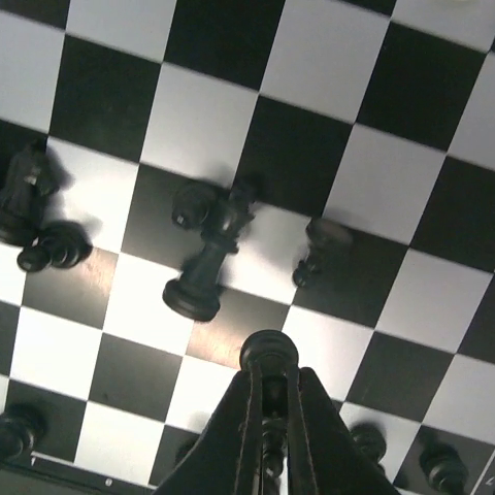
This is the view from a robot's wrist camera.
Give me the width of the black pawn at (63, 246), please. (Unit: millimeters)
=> 15 millimeters
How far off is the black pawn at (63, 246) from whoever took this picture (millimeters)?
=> 133 millimeters
